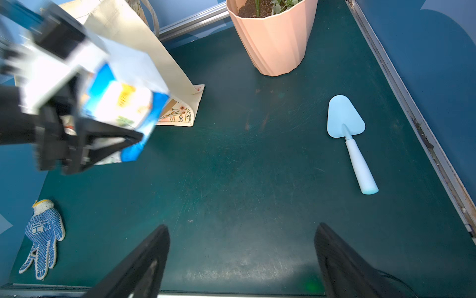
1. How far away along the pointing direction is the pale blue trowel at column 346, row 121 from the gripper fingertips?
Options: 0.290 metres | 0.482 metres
0.290 metres
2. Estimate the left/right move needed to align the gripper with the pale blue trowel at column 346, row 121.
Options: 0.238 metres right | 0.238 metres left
0.238 metres right
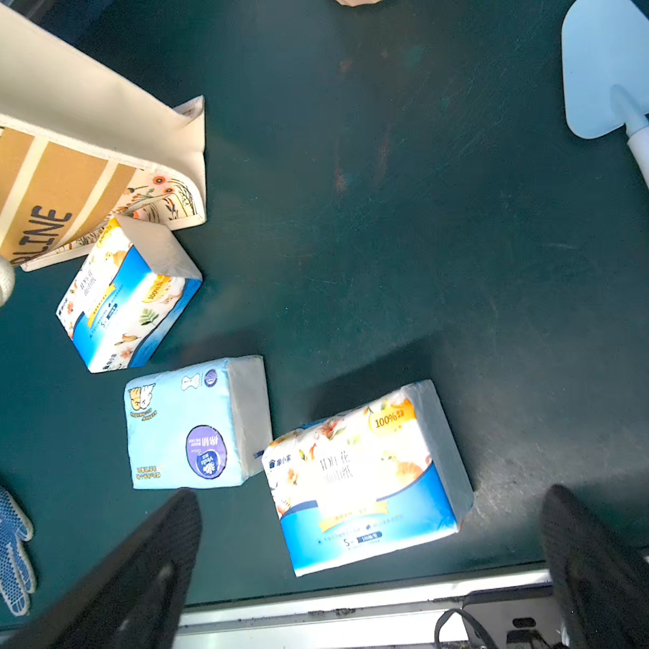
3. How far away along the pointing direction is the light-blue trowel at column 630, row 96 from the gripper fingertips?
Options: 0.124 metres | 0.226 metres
0.226 metres
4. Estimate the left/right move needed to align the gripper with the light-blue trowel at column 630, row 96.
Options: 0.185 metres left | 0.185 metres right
0.185 metres right
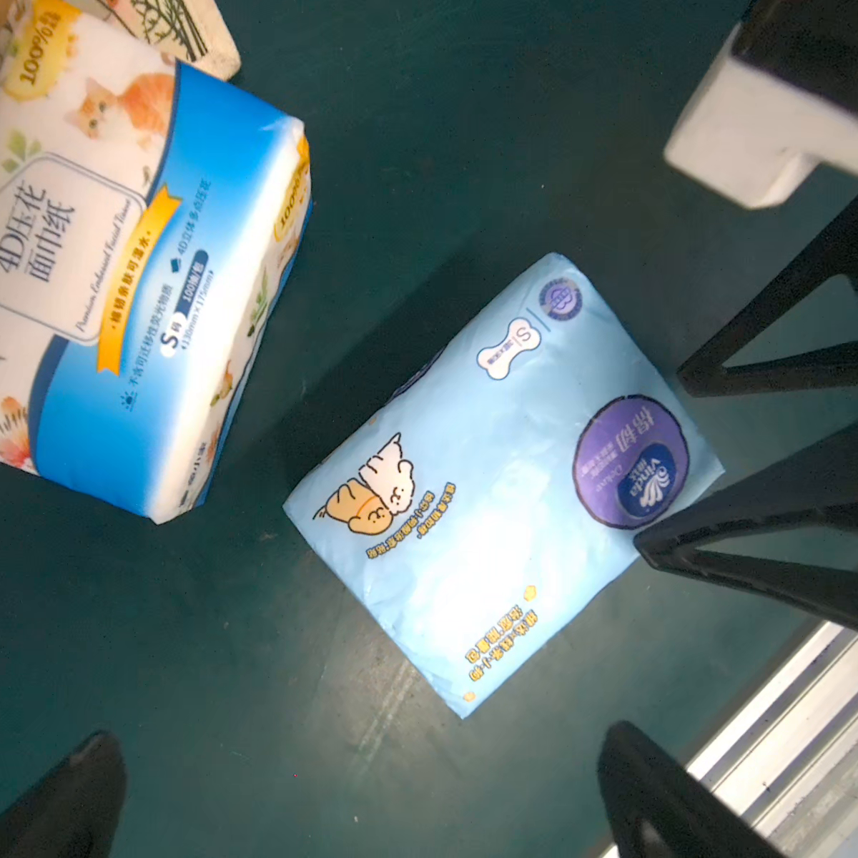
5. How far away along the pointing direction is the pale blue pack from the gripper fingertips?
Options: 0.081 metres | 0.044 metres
0.081 metres
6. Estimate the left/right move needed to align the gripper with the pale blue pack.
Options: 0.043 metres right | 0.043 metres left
0.043 metres right
